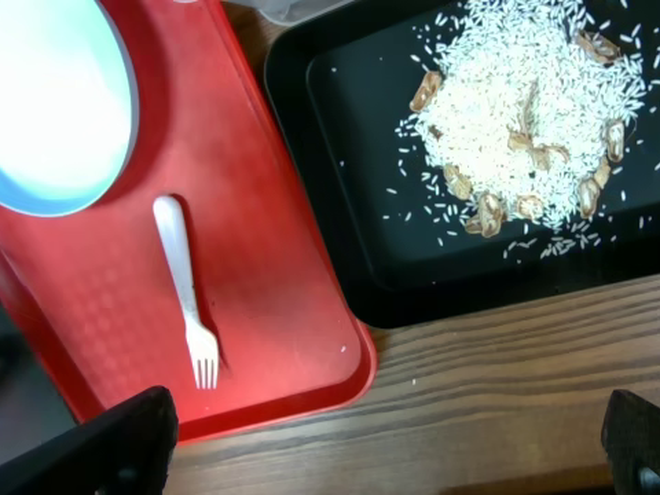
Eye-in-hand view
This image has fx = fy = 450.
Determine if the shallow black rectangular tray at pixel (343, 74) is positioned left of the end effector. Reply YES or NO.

YES

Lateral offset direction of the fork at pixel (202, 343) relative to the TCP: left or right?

Left

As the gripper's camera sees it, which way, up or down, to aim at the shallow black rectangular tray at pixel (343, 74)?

Up

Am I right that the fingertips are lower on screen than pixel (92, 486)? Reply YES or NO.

NO

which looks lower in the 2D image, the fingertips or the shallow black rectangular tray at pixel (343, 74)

The fingertips

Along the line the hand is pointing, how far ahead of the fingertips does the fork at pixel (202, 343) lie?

Approximately 22.2 centimeters

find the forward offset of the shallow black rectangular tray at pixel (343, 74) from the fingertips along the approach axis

Approximately 22.6 centimeters

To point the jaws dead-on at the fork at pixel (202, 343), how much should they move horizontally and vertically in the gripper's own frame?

Left by 15.2 centimeters, down by 15.0 centimeters

